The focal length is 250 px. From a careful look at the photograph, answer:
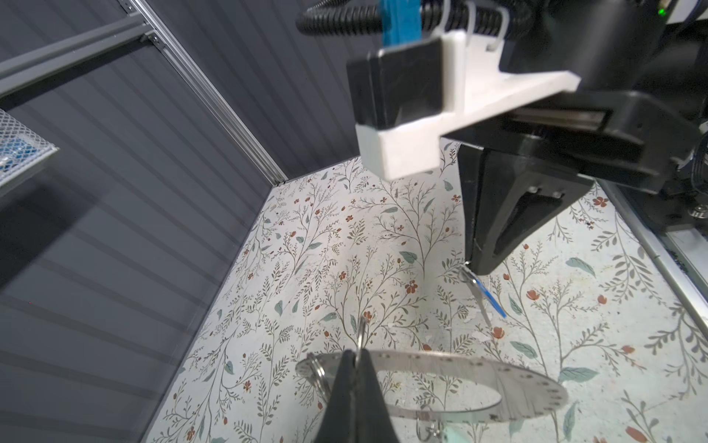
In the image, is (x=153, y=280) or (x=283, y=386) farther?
(x=153, y=280)

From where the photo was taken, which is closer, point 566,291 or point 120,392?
point 566,291

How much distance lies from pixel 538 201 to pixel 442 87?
107mm

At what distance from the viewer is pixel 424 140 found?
0.327 feet

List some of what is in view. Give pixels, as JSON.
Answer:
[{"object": "keyring", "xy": [501, 388]}]

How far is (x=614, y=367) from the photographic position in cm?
21.7

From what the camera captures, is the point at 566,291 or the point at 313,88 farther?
the point at 313,88

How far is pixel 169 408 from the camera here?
431mm

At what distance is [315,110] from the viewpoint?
0.67 meters

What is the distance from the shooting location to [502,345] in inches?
10.41

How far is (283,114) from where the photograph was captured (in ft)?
2.27

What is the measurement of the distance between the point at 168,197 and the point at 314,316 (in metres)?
0.42

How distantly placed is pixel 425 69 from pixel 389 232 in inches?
14.19

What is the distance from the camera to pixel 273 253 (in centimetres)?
57.1

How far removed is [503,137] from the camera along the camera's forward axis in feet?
0.41

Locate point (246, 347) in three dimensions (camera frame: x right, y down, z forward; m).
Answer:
(-0.188, 0.205, 0.434)

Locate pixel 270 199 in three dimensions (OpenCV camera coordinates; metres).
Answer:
(-0.252, -0.064, 0.749)

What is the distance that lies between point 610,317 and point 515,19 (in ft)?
0.90
